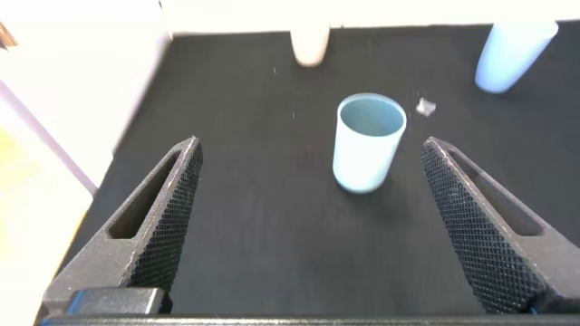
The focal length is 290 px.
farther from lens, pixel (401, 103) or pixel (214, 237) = Pixel (401, 103).
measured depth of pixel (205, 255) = 38 centimeters.
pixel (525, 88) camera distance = 61 centimeters.
